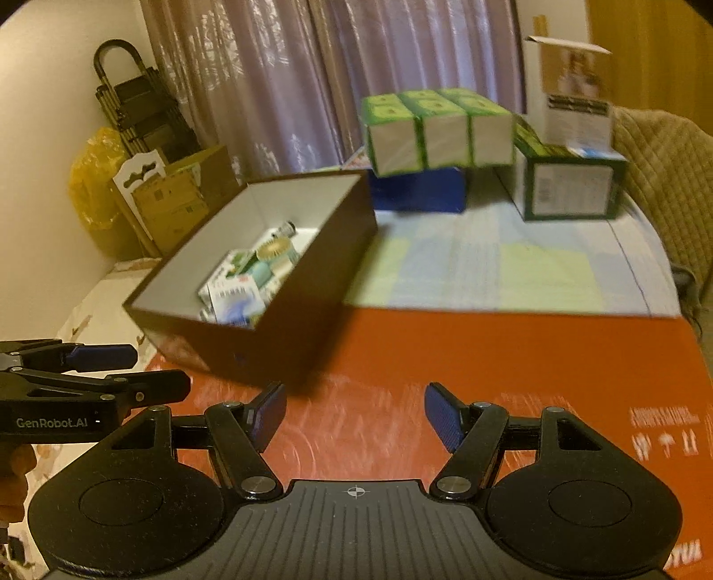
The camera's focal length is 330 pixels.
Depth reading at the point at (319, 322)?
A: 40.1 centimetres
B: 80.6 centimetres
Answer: A
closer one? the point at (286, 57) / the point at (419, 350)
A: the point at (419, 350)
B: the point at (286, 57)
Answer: A
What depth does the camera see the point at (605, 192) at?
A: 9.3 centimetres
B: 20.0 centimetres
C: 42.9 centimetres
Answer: C
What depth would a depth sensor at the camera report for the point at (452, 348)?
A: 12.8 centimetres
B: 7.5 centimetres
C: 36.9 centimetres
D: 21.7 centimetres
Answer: C
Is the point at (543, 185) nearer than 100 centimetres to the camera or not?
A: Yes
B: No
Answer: A
